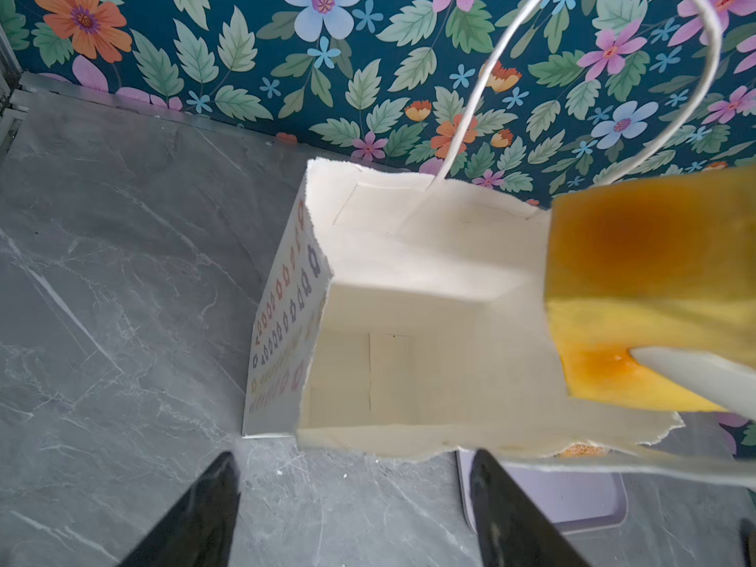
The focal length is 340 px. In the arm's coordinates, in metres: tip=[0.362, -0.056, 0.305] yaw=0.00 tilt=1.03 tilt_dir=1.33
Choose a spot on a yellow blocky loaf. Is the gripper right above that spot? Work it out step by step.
Yellow blocky loaf: at (755, 254)
Going straight down, the gripper lands at: (245, 481)
Error right in the image ≈ 0.085 m
Error up in the image ≈ 0.044 m
Image right, in the arm's axes = (cos(yaw), sin(yaw)) = (cos(0.00), sin(0.00)) = (1.000, 0.000)
Image up, in the arm's axes = (-sin(yaw), cos(yaw)) = (0.000, 1.000)
Move = error right × image right + error up × image up = 0.085 × (1.000, 0.000) + 0.044 × (0.000, 1.000) = (0.085, 0.044) m
Target = tip + move = (0.362, -0.056) + (0.085, 0.044) = (0.447, -0.012) m
Distance to move = √(0.085² + 0.044²) = 0.096 m
Lined up (within 0.02 m)? 0.096 ≥ 0.02, so no
